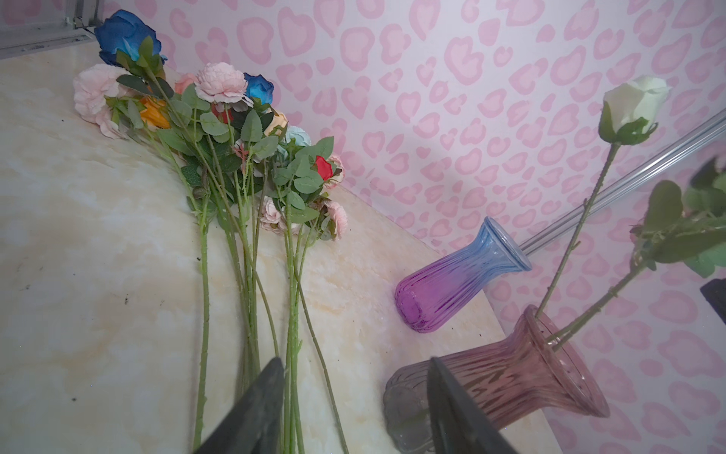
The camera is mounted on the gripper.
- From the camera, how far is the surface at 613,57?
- Its depth is about 55.5 centimeters.
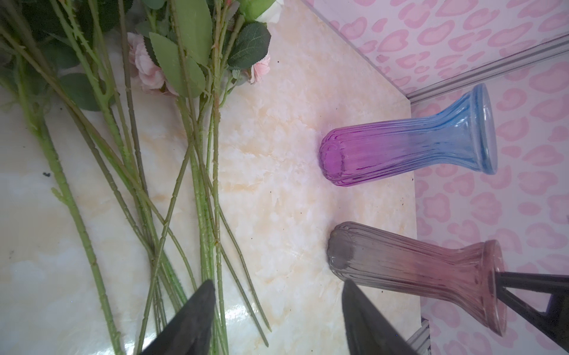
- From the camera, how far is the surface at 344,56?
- Its depth is about 46.6 centimeters.
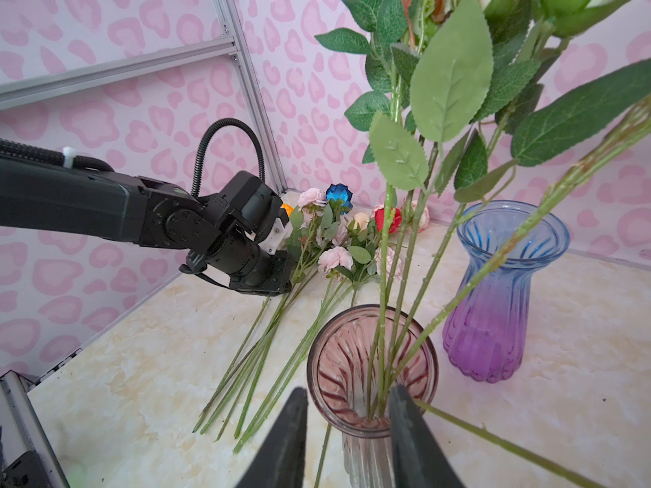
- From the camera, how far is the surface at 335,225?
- Its depth is about 62.1 centimeters.
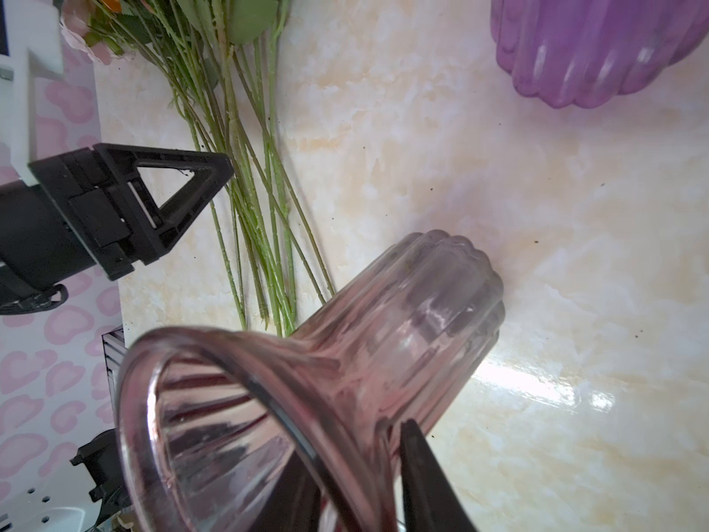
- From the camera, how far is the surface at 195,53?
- Its depth is about 32.3 centimeters.
